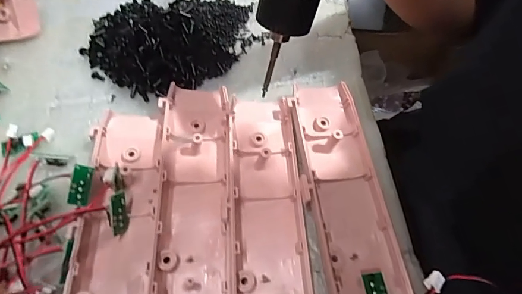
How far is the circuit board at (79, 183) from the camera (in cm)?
26.4
